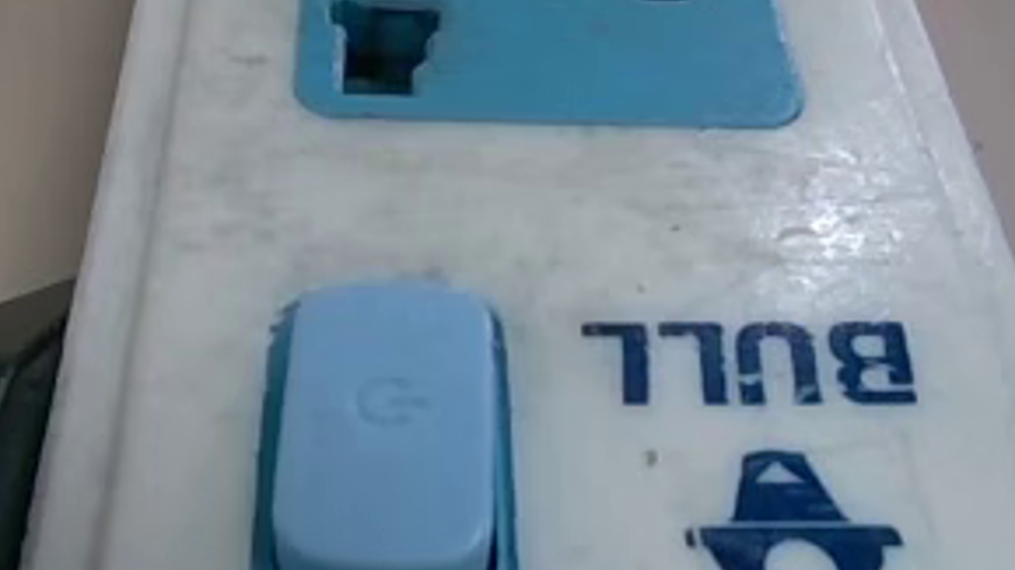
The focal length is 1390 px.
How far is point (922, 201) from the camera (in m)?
0.083
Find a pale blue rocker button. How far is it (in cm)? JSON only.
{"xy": [386, 459], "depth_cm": 6.8}
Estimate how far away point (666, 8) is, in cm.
9.5
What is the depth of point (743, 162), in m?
0.085
